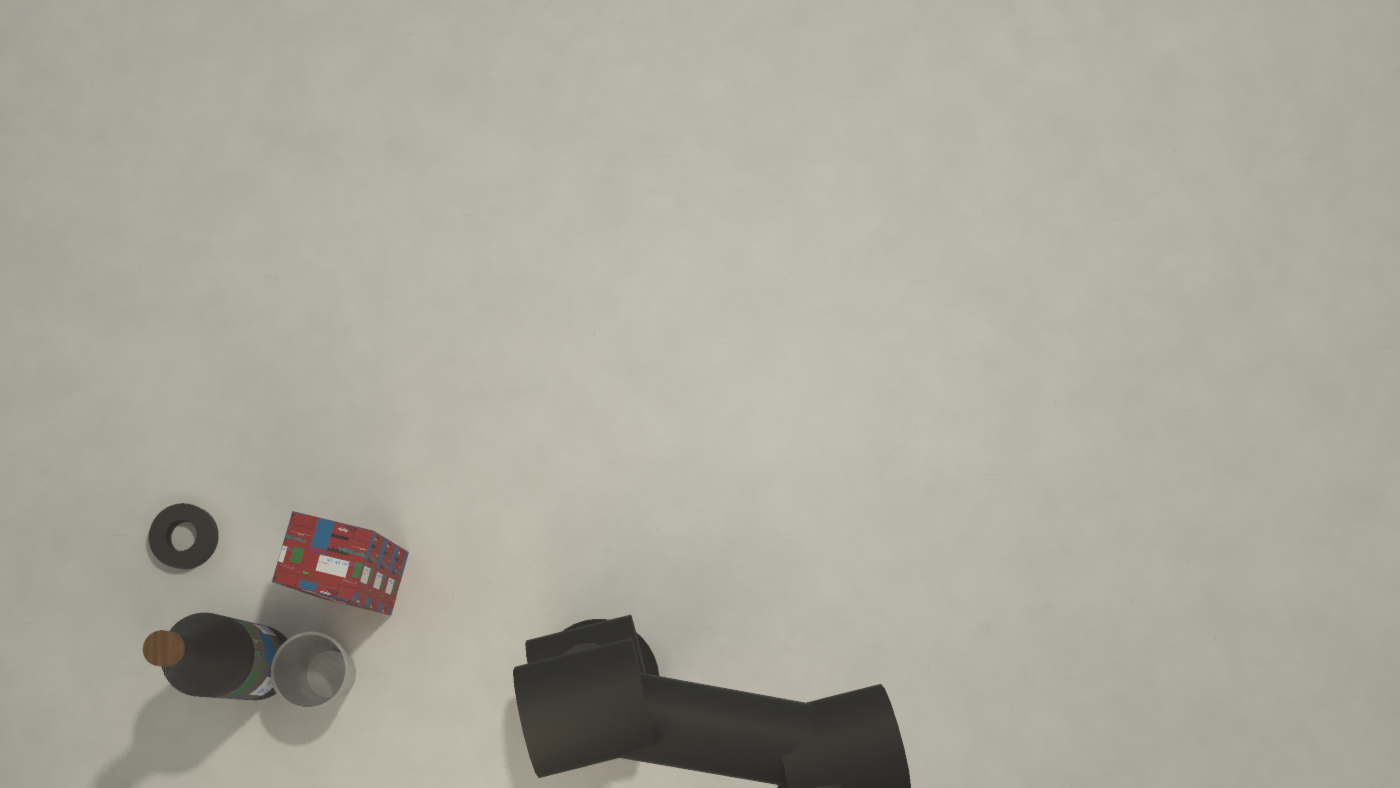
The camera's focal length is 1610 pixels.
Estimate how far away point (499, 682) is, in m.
1.646
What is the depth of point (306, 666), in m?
1.641
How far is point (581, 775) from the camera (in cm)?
162.7
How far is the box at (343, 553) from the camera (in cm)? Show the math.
Actual size ≈ 7.0 cm
Opposite edges: (331, 600), (351, 525)
Size in pixels = √((351 − 331)² + (600 − 525)²) = 78 px
Distance from the camera = focal length × actual size / size in pixels = 1610 × 7.0 / 78 = 144.5 cm
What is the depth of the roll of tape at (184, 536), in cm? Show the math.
Actual size ≈ 7.1 cm
Opposite edges: (149, 536), (218, 536)
Size in pixels = 218 − 149 = 69 px
Distance from the camera = focal length × actual size / size in pixels = 1610 × 7.1 / 69 = 165.7 cm
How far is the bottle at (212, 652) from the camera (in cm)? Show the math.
Actual size ≈ 7.2 cm
Opposite edges: (204, 696), (220, 615)
Size in pixels = √((220 − 204)² + (696 − 615)²) = 83 px
Distance from the camera = focal length × actual size / size in pixels = 1610 × 7.2 / 83 = 139.7 cm
